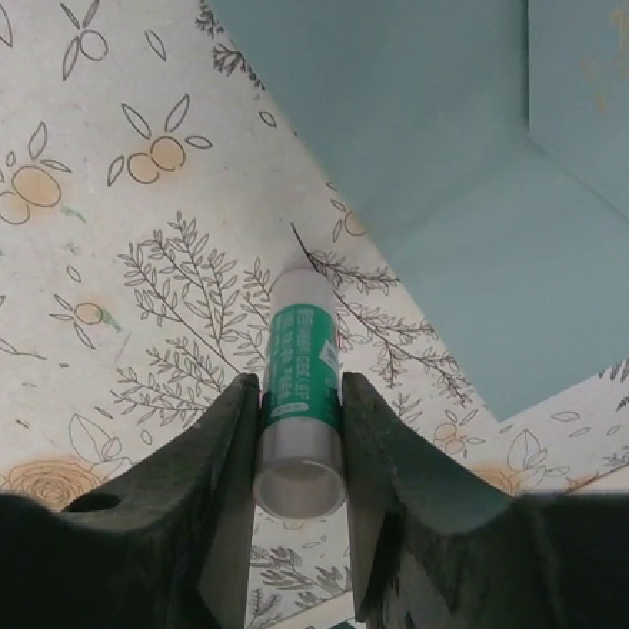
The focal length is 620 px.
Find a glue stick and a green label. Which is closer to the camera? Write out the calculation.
Glue stick: pixel (299, 491), depth ≈ 12.7 cm
Green label: pixel (303, 355), depth ≈ 15.2 cm
Compare the depths: 12.7 < 15.2
Answer: glue stick
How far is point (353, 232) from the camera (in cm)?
18.7
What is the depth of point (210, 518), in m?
0.08
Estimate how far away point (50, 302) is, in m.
0.19
